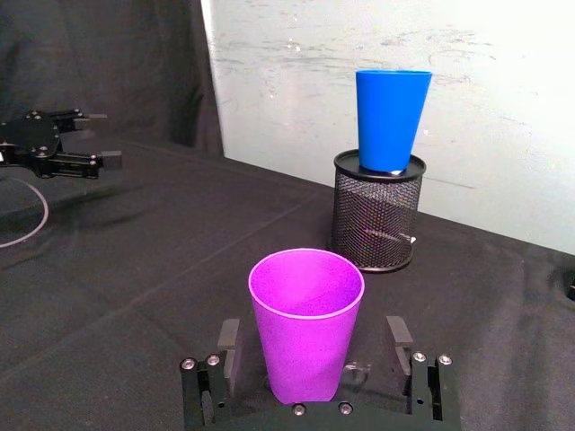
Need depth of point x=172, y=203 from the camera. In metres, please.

0.486 m

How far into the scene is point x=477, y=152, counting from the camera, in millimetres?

634 mm

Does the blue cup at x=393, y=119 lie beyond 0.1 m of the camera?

Yes

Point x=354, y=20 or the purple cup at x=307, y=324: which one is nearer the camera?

The purple cup at x=307, y=324

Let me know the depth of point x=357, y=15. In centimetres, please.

69.2 cm

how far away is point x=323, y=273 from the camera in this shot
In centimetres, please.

22.3 cm

